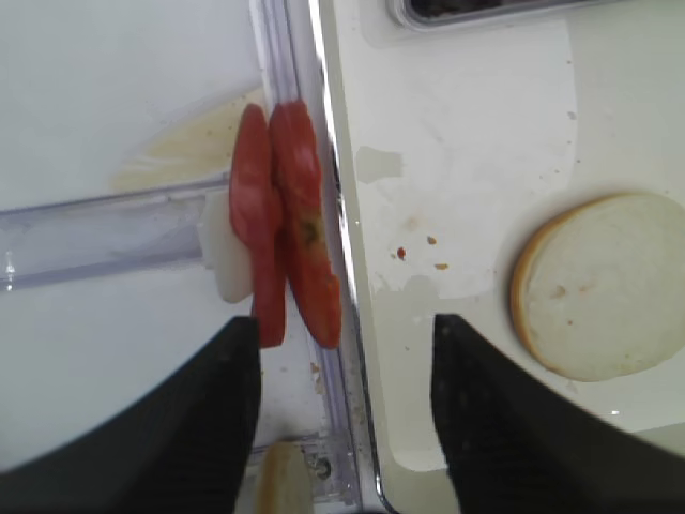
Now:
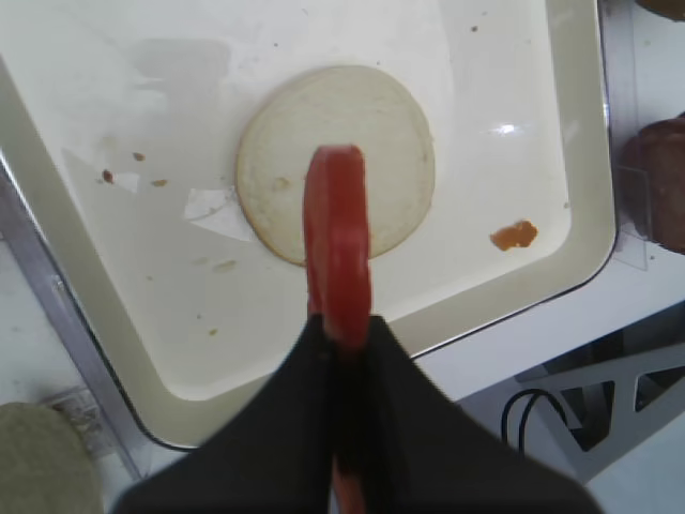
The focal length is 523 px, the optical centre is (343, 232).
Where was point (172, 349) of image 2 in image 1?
[405, 417]
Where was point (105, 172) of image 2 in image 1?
[400, 249]
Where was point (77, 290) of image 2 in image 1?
[344, 346]
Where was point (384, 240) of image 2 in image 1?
[638, 362]
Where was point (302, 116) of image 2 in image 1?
[597, 233]
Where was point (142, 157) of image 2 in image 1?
[434, 242]
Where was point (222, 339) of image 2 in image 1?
hidden
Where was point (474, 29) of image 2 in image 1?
out of view
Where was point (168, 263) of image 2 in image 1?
[426, 339]
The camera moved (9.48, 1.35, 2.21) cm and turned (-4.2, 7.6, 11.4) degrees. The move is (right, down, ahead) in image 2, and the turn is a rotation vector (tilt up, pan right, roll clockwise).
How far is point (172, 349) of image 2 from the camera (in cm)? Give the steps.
Match in image 1: (405, 417)
Lens distortion: small
With the camera's turn undone = (405, 417) rotated by (4.2, -7.6, -11.4) degrees = (366, 365)
Parallax in x = 366 - 172 = 194 px
Pixels from centre = 366 - 343 = 23 px
Depth = (focal length * move right - pixels from centre * move ahead) / parallax = (523 * 9.48 - 23 * 2.21) / 194 = (4958.04 - 50.83) / 194 = 4907.21 / 194 = 25.3 cm
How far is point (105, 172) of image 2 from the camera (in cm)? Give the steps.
Match in image 1: (400, 249)
Lens distortion: small
With the camera's turn undone = (400, 249) rotated by (4.2, -7.6, -11.4) degrees = (329, 206)
Parallax in x = 329 - 105 = 224 px
Pixels from centre = 329 - 343 = -14 px
Depth = (focal length * move right - pixels from centre * move ahead) / parallax = (523 * 9.48 - (-14) * 2.21) / 224 = (4958.04 - (-30.94)) / 224 = 4988.98 / 224 = 22.3 cm
